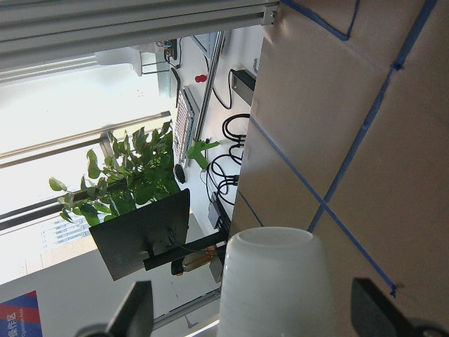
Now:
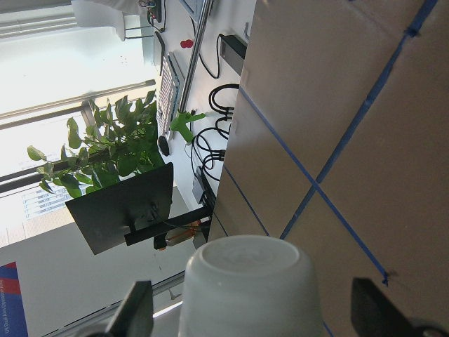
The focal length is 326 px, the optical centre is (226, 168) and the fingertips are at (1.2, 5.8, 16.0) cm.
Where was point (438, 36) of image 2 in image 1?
[418, 70]
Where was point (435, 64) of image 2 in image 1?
[418, 93]
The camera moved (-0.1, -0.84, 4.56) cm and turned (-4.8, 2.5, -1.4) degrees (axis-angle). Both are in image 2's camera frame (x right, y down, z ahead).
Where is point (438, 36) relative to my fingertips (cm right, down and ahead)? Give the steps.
Match in image 1: (418, 70)
Lens distortion: small
With the camera's turn undone = (418, 70) rotated by (4.8, -2.5, 1.4) degrees = (407, 47)
Disparity in x = 407 − 438 = -31 px
Pixels from centre = 407 − 226 = 181 px
Depth = (focal length × move right − pixels from centre × move ahead) / disparity = (326 × (-0.1) − 181 × 4.56) / (-31) = (-32.6 − 825.36) / (-31) = -857.96 / (-31) = 27.7 cm
Right of the camera = (x − centre x) × depth / focal length = (438 − 226) × 27.7 / 326 = 18.0 cm
Down from the camera = (y − centre y) × depth / focal length = (36 − 168) × 27.7 / 326 = -11.2 cm
From the fingertips = (right, down, depth) − fingertips = (18.0, -11.2, 27.7) − (1.2, 5.8, 16.0) = (16.8, -17.0, 11.7) cm
Between the fingers? no
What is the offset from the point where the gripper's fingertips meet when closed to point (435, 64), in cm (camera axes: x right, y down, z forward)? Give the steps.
Match in image 1: (418, 93)
Lens distortion: small
With the camera's turn undone = (418, 93) rotated by (4.8, -2.5, 1.4) degrees = (405, 70)
Disparity in x = 405 − 435 = -30 px
Pixels from centre = 405 − 226 = 179 px
Depth = (focal length × move right − pixels from centre × move ahead) / disparity = (326 × (-0.1) − 179 × 4.56) / (-30) = (-32.6 − 816.24) / (-30) = -848.84 / (-30) = 28.3 cm
Right of the camera ≈ 18.3 cm
Down from the camera ≈ -9.0 cm
From the fingertips = (right, down, depth) − fingertips = (18.3, -9.0, 28.3) − (1.2, 5.8, 16.0) = (17.1, -14.8, 12.3) cm
Between the fingers? no
